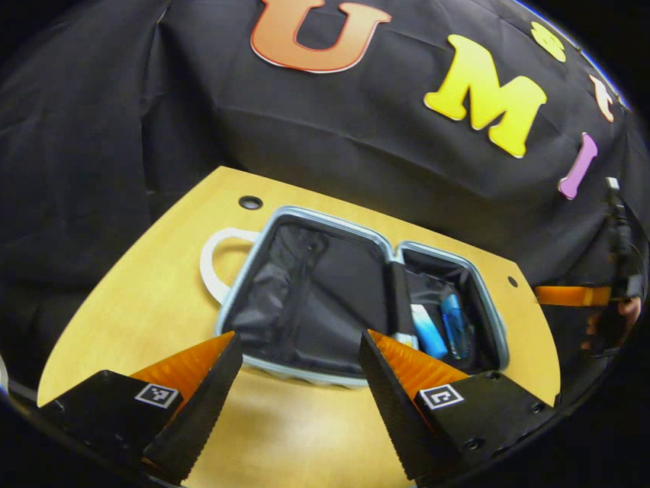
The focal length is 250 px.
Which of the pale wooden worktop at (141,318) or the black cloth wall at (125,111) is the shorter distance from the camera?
the pale wooden worktop

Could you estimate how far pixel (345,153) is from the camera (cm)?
Looks like 52.6 centimeters.

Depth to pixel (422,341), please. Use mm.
Pixel (422,341) sits about 324 millimeters away.

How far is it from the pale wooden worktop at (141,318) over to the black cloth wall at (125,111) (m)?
Looks like 0.526 meters.

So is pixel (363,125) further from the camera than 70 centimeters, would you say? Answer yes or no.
No.

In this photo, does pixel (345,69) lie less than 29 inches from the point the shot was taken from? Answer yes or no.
Yes.

